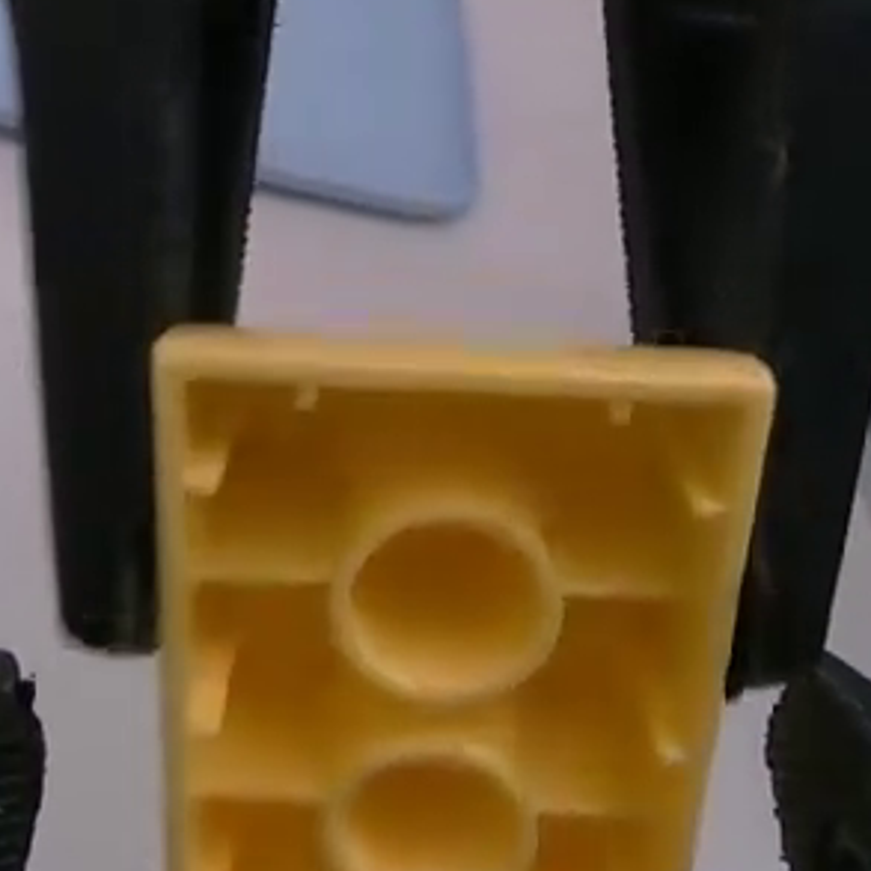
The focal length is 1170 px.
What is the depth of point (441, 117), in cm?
55.9
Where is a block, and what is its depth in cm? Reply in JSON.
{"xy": [450, 569], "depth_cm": 6.7}
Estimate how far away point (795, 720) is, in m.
0.091
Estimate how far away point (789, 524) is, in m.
0.065
